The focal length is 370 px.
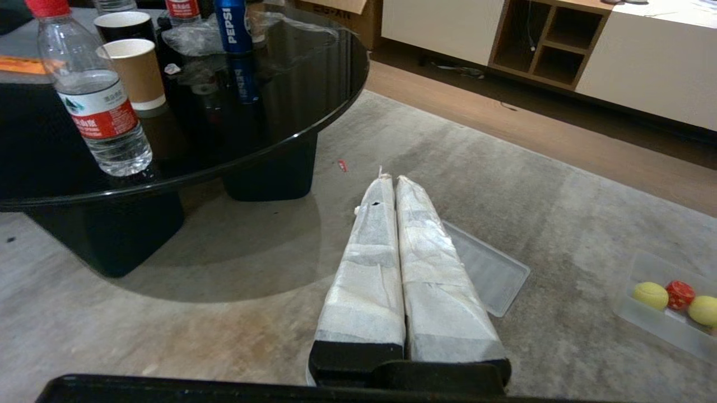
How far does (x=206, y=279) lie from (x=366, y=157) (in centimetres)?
64.9

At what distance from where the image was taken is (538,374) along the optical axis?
734mm

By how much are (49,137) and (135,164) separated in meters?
0.193

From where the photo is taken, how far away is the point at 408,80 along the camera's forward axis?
5.675 feet

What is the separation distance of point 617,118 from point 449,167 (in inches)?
34.80

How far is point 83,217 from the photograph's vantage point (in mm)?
717

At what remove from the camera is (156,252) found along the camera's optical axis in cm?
93.2

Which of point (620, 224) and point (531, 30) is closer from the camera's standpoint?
point (620, 224)

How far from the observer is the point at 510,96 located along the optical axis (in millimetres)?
1645

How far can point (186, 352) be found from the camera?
2.447ft

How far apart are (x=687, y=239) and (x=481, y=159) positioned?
0.618 metres

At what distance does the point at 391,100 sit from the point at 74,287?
126.9 cm

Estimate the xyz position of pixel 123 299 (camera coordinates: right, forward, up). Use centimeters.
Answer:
(-54.1, 83.2, -20.9)

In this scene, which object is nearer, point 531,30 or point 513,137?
point 513,137

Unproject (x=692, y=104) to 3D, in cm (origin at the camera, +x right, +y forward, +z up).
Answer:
(116.8, 125.3, 36.8)

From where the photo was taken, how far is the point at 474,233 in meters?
1.012

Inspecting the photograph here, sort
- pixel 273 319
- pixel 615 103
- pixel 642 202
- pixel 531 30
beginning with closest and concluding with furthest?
pixel 273 319, pixel 642 202, pixel 615 103, pixel 531 30

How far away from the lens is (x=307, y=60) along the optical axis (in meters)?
0.771

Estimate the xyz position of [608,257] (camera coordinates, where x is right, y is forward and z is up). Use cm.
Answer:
(67.1, 96.2, -12.8)

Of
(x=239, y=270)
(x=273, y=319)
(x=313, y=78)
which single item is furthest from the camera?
(x=239, y=270)

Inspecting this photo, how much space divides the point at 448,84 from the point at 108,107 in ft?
5.104

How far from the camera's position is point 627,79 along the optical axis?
1.321m

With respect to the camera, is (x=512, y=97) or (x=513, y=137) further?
(x=512, y=97)
